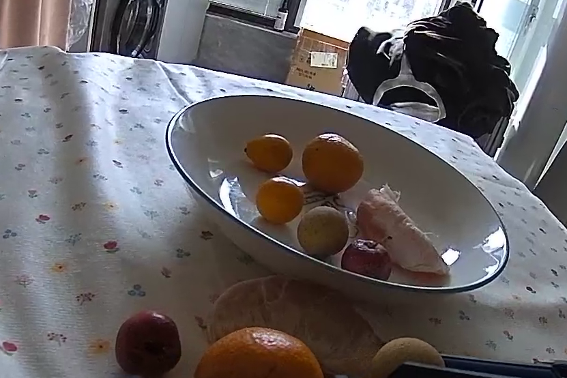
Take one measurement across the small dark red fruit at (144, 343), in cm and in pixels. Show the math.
Actual span ~ 2.4 cm
Endpoints: (117, 336), (180, 354)
Span in pixels = sqrt((180 - 117)**2 + (354 - 336)**2) = 66 px
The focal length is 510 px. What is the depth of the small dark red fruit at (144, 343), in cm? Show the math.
Depth = focal length * actual span / span in pixels = 510 * 2.4 / 66 = 18.5 cm
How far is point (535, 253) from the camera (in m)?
0.35
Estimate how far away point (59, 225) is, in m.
0.25
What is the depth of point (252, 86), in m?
0.49
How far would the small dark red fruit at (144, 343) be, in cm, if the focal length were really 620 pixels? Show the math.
Depth = focal length * actual span / span in pixels = 620 * 2.4 / 66 = 22.5 cm
